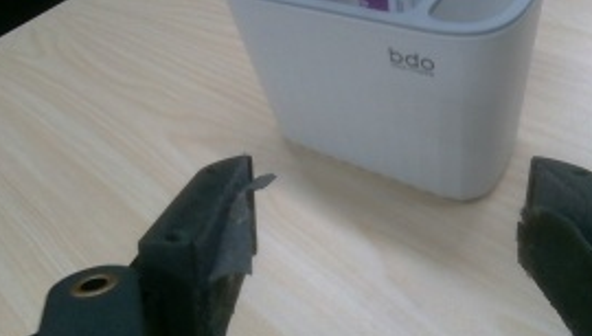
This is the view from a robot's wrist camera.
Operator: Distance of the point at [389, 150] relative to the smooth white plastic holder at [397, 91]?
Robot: 4.7 cm
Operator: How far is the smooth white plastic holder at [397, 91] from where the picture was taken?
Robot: 20.7 cm
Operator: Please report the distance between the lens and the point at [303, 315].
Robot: 23.7 cm
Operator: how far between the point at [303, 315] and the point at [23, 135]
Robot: 27.6 cm
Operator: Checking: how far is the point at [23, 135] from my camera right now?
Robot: 38.5 cm
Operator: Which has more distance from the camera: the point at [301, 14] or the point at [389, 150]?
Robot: The point at [389, 150]
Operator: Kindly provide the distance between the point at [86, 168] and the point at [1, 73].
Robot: 18.4 cm
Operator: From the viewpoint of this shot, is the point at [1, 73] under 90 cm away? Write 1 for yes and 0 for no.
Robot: 1
